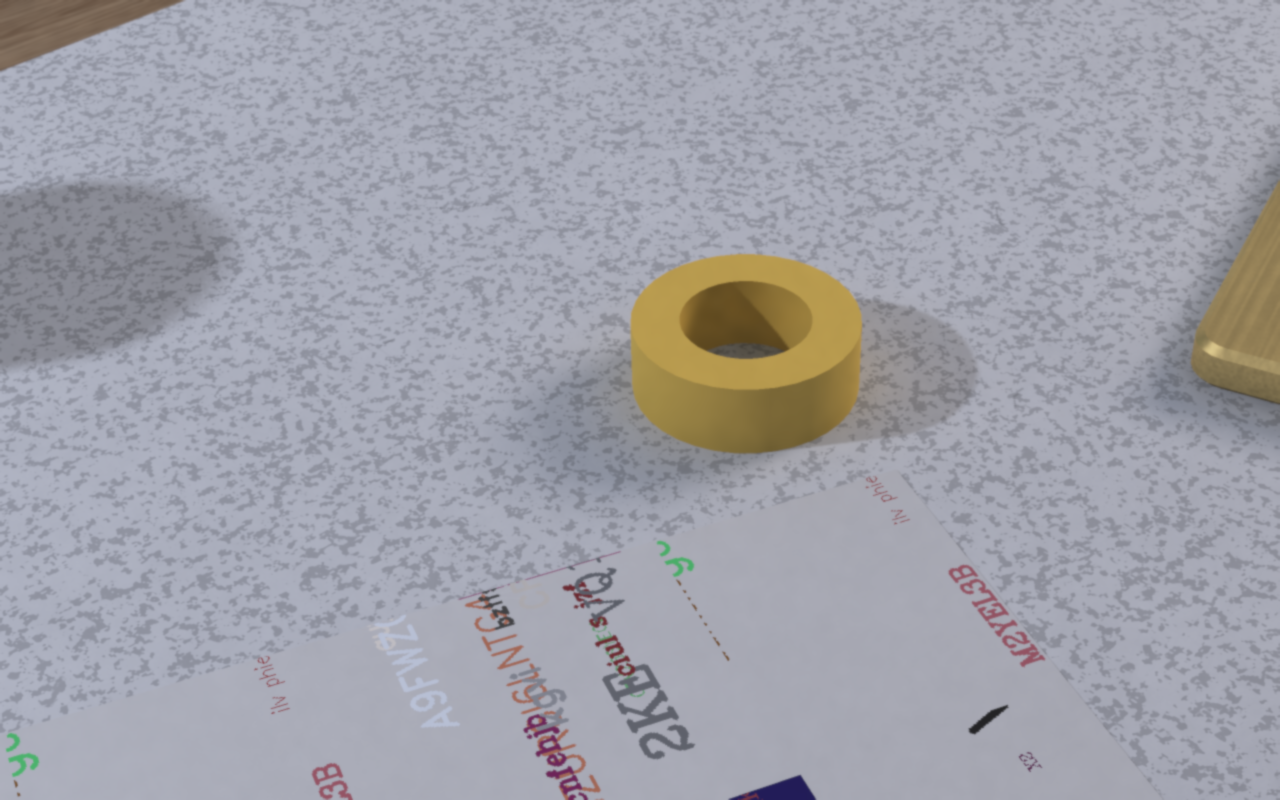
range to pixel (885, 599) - 0.47 meters
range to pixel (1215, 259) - 0.57 meters
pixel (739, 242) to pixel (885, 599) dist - 0.14 meters
